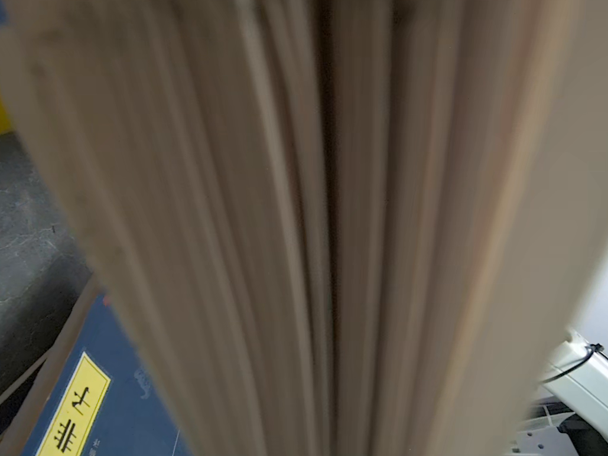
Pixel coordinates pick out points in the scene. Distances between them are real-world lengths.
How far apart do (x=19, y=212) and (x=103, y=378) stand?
127mm

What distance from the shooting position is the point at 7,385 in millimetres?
239

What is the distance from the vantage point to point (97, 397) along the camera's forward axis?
0.823ft

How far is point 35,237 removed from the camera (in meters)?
0.29

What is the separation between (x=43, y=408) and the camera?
0.702 ft

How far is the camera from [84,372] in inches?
9.77

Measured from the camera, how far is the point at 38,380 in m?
0.23

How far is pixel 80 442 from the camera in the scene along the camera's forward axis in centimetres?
23.0

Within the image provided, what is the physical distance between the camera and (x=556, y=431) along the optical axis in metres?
0.45

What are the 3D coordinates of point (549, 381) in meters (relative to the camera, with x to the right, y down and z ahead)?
(0.239, 0.140, 0.373)

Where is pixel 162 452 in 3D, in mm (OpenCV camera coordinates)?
(-105, 157, 290)

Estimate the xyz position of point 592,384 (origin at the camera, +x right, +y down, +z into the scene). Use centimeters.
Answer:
(27.7, 14.1, 36.8)

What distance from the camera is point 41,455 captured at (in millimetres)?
205
